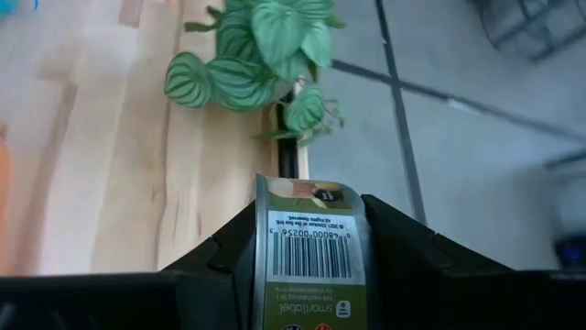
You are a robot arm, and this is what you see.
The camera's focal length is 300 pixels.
Q1. Which of the spot at pixel 244,70 and the spot at pixel 371,66 is at the front, depth-wise?
A1. The spot at pixel 244,70

Q2. Please report the distance between the lens and the spot at pixel 464,83.
A2. 2.31 metres

Q3. Is the spot at pixel 302,293 nearer than 0.058 metres to the camera or not?
A3. No

Q4. So is the spot at pixel 573,144 further from the camera than 2 metres, would you say?
A4. Yes

Q5. depth from camera for the spot at pixel 360,80
A5. 1.84 metres

Q6. what is distance between the spot at pixel 573,144 and the spot at pixel 371,66
A6. 2.19 metres

Q7. Report the depth value at the spot at pixel 509,71.
A7. 2.68 metres

Q8. How far do you reckon the spot at pixel 464,83 is from the spot at pixel 509,71?
A8. 0.76 metres

